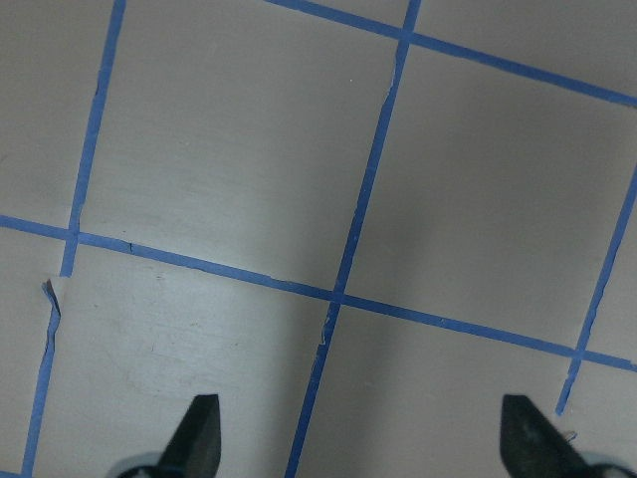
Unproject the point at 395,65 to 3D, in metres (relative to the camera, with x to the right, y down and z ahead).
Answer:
(0.065, -0.153, 0.409)

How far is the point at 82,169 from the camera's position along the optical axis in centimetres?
40.6

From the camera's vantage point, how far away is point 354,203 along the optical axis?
1.379ft

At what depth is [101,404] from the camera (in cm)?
43.0

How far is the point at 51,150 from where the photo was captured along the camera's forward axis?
0.403 m

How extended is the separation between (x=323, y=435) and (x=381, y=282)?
0.159 meters

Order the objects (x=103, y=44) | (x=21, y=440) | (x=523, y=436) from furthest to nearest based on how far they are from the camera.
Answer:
(x=21, y=440), (x=103, y=44), (x=523, y=436)

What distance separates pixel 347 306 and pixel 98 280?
0.229 meters

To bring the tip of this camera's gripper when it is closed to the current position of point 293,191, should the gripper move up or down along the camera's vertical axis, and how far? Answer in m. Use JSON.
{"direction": "up", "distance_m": 0.100}

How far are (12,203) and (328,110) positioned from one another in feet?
0.960

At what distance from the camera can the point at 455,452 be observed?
45.2cm

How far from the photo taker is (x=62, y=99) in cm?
39.8

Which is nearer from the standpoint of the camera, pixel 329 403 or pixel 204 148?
pixel 204 148

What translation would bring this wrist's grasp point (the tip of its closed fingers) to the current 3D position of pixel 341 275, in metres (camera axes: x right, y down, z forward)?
(0.006, -0.024, 0.267)

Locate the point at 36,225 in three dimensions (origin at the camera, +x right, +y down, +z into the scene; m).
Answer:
(-0.255, -0.011, 0.409)

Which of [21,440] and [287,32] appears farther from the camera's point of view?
[21,440]

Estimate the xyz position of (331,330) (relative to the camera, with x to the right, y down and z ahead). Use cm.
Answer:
(0.8, 8.6, 43.3)

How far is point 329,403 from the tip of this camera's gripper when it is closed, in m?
0.298

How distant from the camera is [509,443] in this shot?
139mm

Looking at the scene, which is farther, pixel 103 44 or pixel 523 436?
pixel 103 44

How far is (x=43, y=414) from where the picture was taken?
0.428 m

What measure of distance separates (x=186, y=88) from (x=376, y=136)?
0.567 ft

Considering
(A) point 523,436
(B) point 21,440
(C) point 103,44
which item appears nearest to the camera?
(A) point 523,436

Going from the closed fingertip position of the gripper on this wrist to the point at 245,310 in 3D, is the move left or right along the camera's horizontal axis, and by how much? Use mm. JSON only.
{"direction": "left", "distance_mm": 84}

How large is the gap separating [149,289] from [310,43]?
0.263m

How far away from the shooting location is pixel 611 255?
437 millimetres

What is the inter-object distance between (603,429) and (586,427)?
0.018 meters
